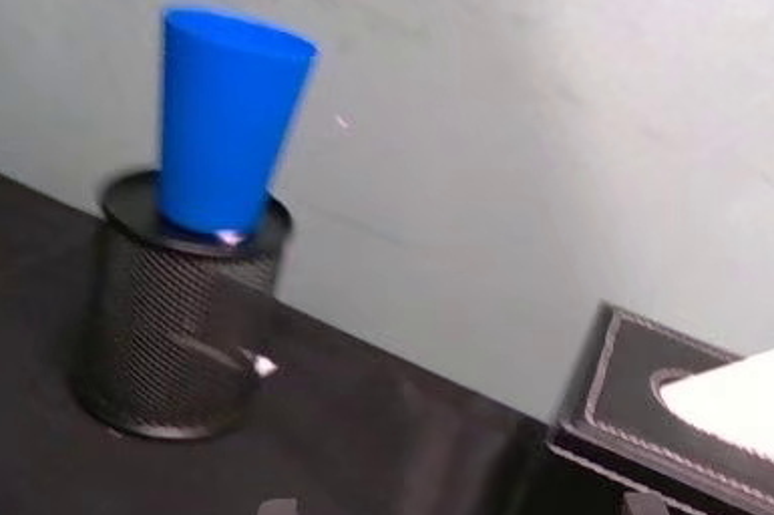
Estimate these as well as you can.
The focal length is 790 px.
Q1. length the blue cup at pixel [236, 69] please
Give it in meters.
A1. It's 0.094 m long.

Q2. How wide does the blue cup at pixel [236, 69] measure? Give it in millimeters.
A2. About 49 mm.

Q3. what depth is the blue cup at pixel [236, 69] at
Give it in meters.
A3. The depth is 0.295 m.

